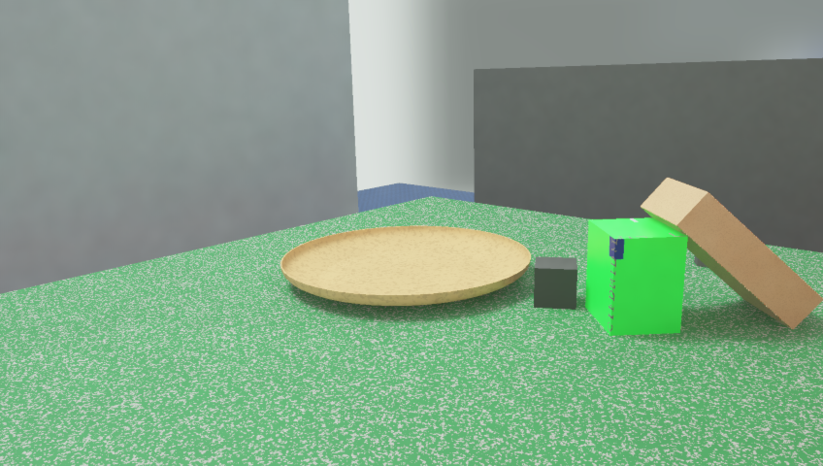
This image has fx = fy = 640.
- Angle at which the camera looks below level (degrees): 14 deg
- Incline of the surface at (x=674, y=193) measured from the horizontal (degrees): 48 deg
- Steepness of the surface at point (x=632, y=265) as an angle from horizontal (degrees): 90 deg
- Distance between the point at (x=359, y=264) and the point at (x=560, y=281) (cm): 25.3 cm
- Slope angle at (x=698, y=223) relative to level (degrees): 90 deg
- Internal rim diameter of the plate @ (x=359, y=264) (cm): 26.9 cm
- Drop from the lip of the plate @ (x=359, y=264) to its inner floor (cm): 2.2 cm
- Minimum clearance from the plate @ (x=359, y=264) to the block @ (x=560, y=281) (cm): 1.3 cm
